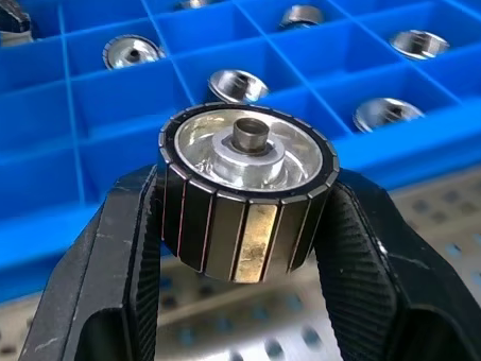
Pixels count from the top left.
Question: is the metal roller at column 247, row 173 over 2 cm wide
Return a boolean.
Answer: True

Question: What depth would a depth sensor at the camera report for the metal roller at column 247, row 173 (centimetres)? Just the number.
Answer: 8.0

